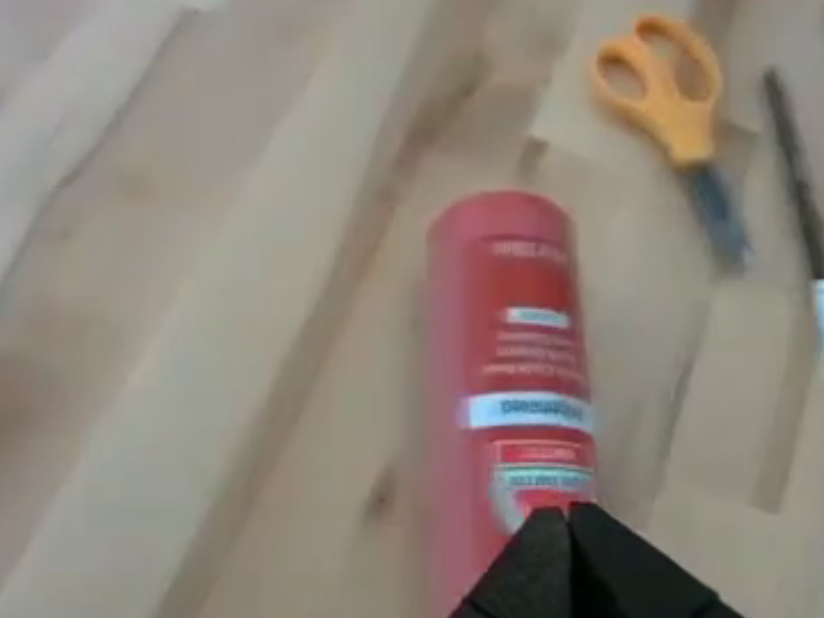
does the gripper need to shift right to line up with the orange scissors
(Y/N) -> Y
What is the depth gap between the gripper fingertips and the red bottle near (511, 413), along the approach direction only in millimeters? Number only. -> 91
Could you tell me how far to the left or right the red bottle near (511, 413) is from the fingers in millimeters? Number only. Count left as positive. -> +6
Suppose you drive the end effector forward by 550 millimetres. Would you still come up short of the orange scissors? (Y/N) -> N
